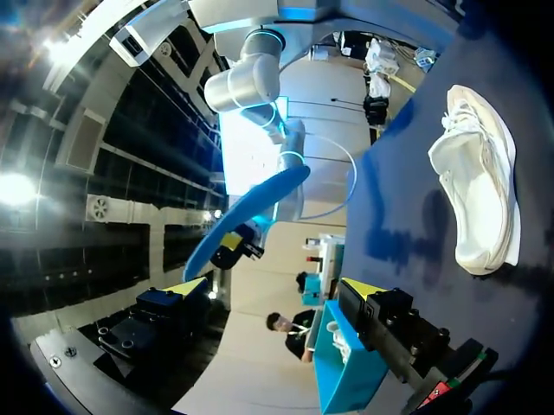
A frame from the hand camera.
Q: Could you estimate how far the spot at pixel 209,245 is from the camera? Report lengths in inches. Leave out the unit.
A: 9.4
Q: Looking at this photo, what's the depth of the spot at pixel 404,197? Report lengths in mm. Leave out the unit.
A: 416
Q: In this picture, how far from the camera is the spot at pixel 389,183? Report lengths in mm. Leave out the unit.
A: 507
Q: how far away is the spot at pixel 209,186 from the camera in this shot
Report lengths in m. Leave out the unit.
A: 5.759
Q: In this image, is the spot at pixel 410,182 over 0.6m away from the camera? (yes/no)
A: No.
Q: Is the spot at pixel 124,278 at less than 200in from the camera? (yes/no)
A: Yes.
